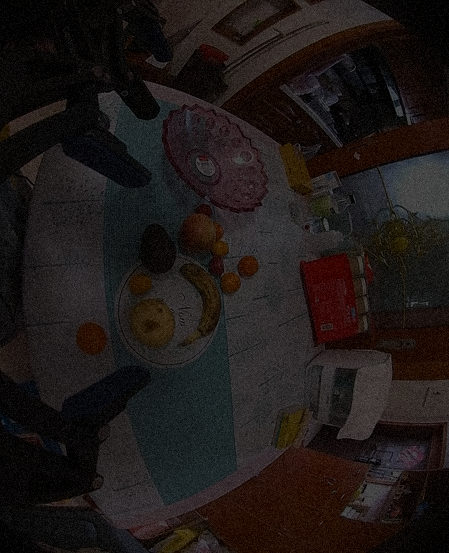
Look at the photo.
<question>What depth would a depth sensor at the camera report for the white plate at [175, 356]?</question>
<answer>approx. 35.3 cm</answer>
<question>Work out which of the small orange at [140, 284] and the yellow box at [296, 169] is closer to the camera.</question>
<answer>the small orange</answer>
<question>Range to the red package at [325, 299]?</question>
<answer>approx. 57.7 cm</answer>
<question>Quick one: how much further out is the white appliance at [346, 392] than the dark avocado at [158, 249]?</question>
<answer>approx. 17.5 cm</answer>
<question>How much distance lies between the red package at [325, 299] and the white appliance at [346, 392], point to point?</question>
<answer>approx. 31.1 cm</answer>
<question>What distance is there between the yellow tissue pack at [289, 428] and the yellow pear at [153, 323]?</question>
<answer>approx. 52.4 cm</answer>
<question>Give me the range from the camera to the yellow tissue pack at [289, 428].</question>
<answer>approx. 47.2 cm</answer>
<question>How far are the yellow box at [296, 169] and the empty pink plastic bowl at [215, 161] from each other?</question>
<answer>approx. 35.0 cm</answer>
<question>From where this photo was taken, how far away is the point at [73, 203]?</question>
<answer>approx. 26.8 cm</answer>
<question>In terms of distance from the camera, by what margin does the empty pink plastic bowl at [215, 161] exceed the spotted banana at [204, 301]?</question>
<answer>approx. 6.9 cm</answer>
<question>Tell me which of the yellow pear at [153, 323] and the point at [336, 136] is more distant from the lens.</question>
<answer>the point at [336, 136]</answer>
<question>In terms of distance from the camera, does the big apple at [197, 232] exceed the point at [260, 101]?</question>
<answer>no</answer>
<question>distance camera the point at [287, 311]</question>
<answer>approx. 56.6 cm</answer>
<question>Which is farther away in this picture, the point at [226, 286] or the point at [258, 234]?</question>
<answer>the point at [258, 234]</answer>
